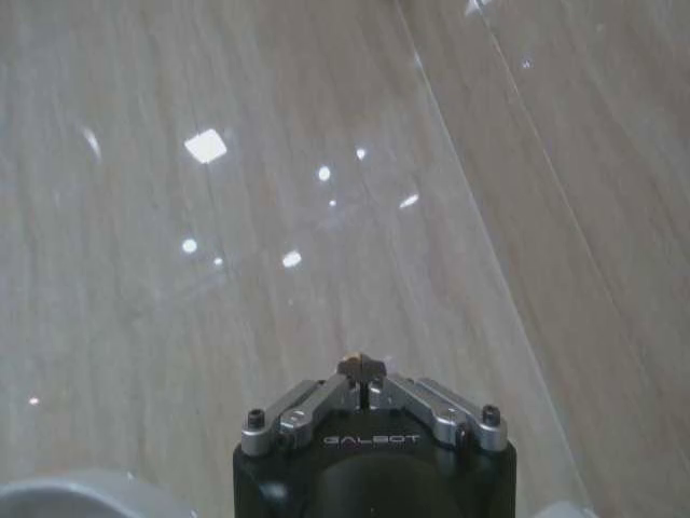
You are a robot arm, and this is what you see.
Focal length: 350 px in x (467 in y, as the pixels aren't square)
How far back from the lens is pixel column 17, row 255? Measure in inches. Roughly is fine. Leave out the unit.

29

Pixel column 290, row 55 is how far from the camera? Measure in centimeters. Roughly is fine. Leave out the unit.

76

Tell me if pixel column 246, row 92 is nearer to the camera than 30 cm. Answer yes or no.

no

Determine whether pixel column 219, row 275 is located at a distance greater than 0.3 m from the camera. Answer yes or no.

yes

